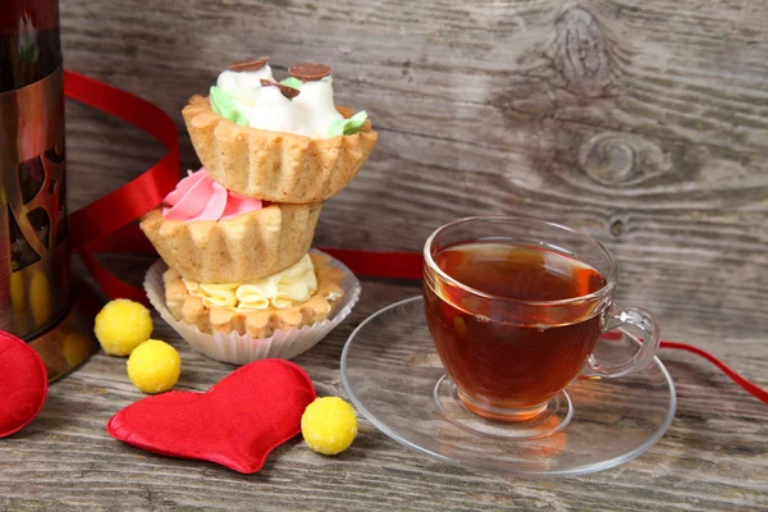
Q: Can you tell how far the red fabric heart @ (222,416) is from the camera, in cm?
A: 54.6 cm
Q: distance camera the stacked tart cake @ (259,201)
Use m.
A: 0.585 m
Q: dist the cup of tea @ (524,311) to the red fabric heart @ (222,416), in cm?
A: 12.8 cm
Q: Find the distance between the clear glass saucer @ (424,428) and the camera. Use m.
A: 0.557 m
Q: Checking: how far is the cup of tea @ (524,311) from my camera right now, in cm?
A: 53.4 cm
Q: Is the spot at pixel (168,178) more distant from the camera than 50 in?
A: no
